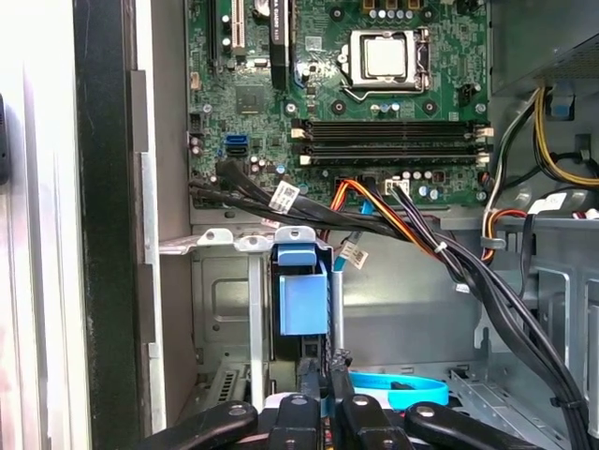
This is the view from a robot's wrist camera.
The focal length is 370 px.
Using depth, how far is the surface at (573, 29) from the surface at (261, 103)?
They're about 8.3in apart.
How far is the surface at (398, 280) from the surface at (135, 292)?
Around 9.4in.
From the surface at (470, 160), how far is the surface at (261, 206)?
About 7.0in apart.
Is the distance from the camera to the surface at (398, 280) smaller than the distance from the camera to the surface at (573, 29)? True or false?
False.
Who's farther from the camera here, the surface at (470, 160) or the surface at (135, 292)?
I think the surface at (470, 160).
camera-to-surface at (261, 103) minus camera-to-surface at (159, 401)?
Just about 5.7in.
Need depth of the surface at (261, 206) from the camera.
I'd estimate 9.4in.
